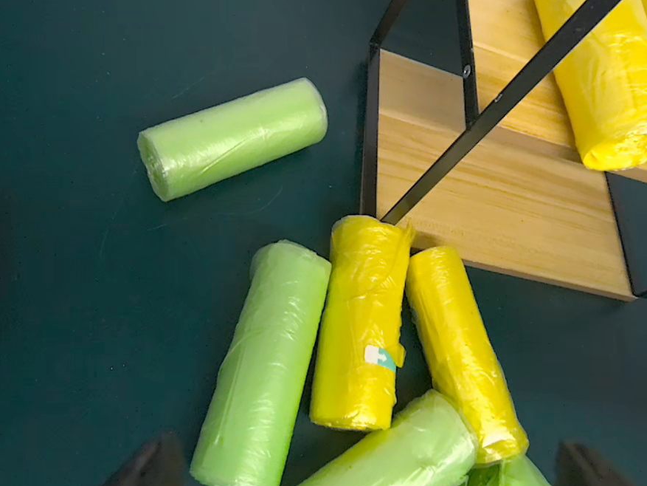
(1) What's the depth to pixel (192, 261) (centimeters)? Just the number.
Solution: 36.4
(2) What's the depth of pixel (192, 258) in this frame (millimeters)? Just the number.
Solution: 365
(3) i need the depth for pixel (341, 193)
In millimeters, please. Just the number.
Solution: 420
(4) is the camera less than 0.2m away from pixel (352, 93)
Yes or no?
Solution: no
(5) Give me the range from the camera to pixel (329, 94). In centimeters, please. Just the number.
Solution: 45.4
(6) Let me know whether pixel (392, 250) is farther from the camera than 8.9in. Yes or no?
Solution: yes
